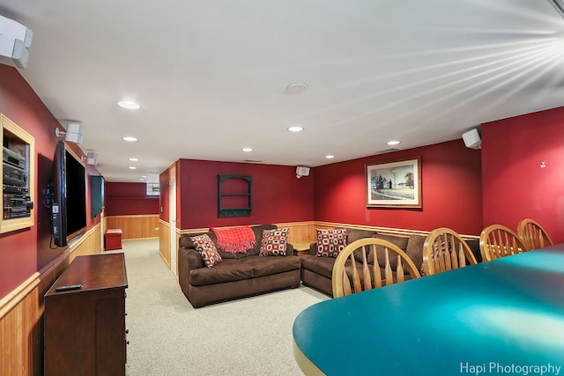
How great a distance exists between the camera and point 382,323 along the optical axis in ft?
2.52

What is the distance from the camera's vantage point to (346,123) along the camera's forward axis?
9.16 feet

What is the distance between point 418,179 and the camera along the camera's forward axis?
4.10m

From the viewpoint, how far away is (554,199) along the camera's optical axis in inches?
90.3

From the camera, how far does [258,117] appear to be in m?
2.53

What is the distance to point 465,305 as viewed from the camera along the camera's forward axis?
0.91m

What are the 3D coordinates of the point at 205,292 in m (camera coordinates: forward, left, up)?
(3.66, 1.00, -1.37)

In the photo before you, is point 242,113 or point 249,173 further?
point 249,173

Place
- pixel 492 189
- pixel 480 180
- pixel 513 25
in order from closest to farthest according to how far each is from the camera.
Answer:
pixel 513 25
pixel 492 189
pixel 480 180

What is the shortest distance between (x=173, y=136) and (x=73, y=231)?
1359 millimetres

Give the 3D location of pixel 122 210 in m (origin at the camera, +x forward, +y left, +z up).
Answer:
(10.30, 5.89, -0.81)

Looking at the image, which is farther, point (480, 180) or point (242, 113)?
point (480, 180)

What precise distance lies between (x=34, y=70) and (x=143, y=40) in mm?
793

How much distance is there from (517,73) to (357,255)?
3.11 metres

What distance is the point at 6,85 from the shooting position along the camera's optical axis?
58.2 inches

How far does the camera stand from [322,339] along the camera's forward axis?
2.25 feet

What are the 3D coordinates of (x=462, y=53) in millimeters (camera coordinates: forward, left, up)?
(1452, -935, 699)

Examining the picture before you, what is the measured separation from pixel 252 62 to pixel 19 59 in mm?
997

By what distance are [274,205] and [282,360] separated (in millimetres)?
3575

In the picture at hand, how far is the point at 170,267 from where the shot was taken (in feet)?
18.6

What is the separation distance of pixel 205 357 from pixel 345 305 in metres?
2.16

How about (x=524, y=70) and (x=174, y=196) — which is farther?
(x=174, y=196)

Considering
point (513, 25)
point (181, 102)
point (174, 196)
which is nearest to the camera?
point (513, 25)
